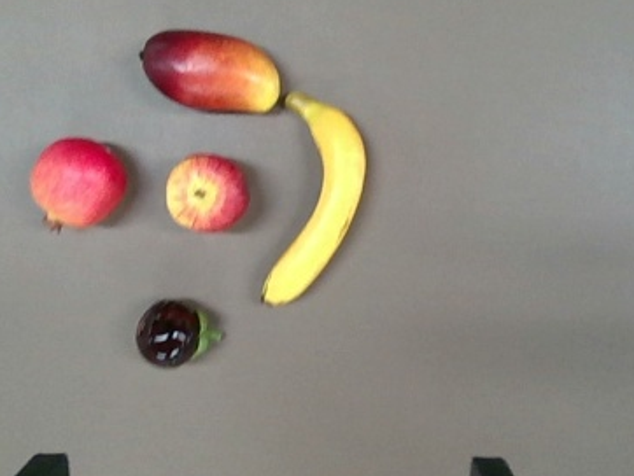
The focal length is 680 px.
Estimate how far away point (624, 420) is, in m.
0.632
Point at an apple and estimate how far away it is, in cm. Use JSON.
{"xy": [207, 184], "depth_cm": 56.8}
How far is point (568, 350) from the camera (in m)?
0.629
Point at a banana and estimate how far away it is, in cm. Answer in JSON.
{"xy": [335, 133], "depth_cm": 58.8}
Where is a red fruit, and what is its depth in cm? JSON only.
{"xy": [79, 181], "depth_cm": 57.3}
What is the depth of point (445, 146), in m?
0.618
